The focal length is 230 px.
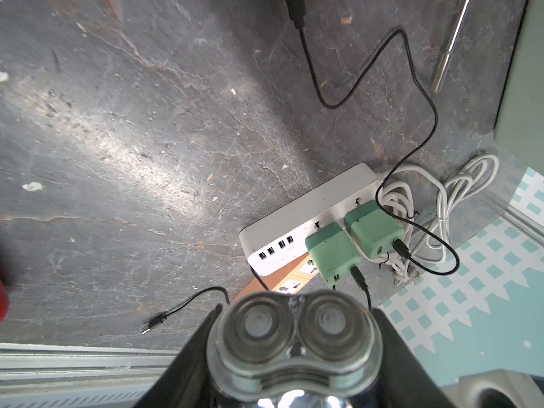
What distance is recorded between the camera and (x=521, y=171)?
0.457m

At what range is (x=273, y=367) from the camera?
65 millimetres

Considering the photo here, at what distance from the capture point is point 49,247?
0.180 m

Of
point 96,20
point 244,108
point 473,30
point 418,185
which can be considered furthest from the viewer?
point 418,185

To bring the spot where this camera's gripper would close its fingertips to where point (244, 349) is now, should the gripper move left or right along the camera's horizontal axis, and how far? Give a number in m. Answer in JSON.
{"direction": "left", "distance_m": 0.017}

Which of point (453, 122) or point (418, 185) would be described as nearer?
point (453, 122)

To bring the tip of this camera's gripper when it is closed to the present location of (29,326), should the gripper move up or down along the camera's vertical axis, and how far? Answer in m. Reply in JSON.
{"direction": "down", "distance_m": 0.049}

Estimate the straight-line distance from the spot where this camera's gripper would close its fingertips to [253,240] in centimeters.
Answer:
13.5

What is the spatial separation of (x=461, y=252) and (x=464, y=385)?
0.738 m

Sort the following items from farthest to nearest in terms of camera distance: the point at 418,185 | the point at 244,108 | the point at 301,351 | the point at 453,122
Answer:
the point at 418,185 → the point at 453,122 → the point at 244,108 → the point at 301,351

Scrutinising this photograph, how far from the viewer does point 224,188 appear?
7.87 inches

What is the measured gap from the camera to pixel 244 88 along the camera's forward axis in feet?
0.507

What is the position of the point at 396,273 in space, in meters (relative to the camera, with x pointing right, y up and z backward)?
(0.288, -0.150, -0.500)

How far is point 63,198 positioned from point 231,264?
0.155 m

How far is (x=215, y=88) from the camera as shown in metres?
0.149

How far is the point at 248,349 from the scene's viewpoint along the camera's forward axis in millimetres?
69

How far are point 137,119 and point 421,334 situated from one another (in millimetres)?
822

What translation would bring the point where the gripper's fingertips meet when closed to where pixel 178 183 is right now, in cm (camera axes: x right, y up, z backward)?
(-8.0, 6.3, -8.6)

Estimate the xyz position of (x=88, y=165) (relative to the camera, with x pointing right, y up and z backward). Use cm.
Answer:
(-11.3, 2.3, -15.3)

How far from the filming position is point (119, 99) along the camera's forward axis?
0.137 meters

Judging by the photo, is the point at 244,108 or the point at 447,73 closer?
the point at 244,108

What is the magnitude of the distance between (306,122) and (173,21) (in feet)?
0.350

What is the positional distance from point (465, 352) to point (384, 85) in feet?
2.411

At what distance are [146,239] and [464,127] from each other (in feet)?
1.257

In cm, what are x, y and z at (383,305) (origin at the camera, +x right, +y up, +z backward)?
(36.8, -31.1, -72.1)

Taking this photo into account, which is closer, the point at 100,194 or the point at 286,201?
the point at 100,194

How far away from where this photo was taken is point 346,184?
9.09 inches
